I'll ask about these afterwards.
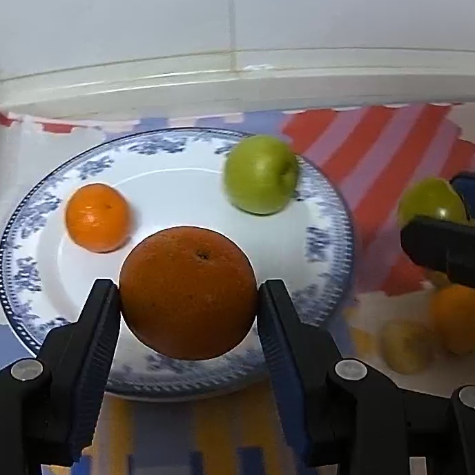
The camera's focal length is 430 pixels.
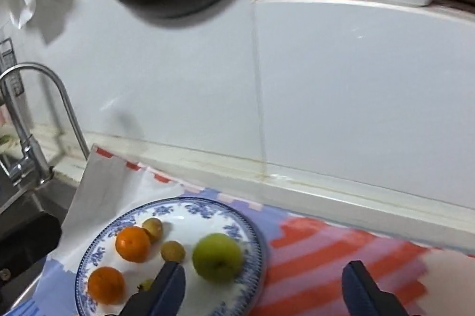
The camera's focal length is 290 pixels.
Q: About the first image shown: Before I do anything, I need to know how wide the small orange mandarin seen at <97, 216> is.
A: Roughly 0.043 m.
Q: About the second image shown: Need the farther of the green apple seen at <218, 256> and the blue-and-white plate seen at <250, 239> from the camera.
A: The blue-and-white plate.
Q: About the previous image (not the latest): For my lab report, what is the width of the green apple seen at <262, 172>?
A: Roughly 0.048 m.
